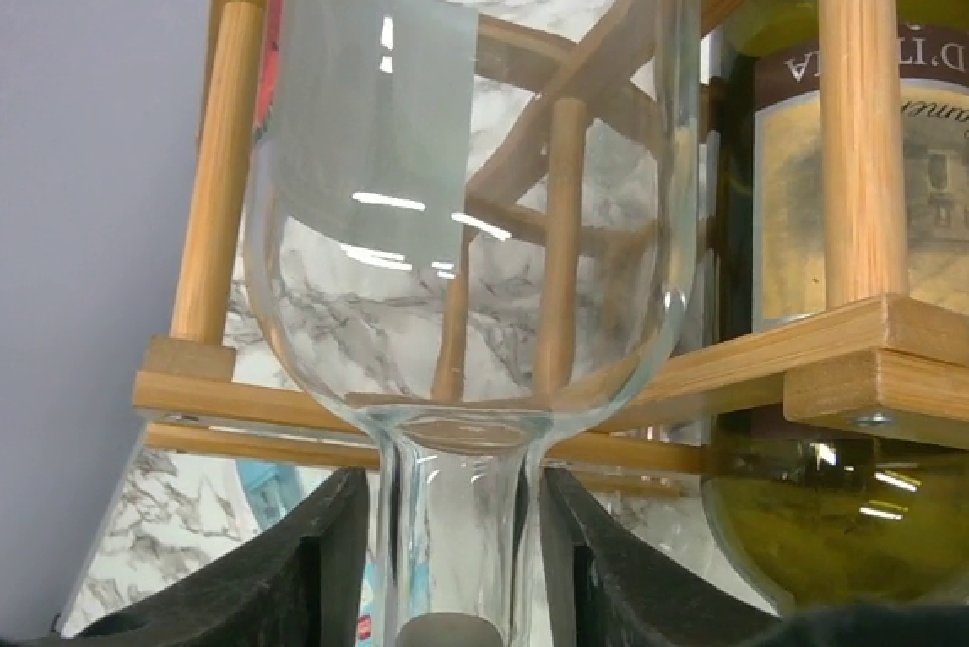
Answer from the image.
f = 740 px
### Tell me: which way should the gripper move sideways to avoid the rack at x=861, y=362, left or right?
left

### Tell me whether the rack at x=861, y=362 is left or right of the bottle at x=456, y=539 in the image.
right

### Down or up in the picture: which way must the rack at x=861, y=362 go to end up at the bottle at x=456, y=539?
down

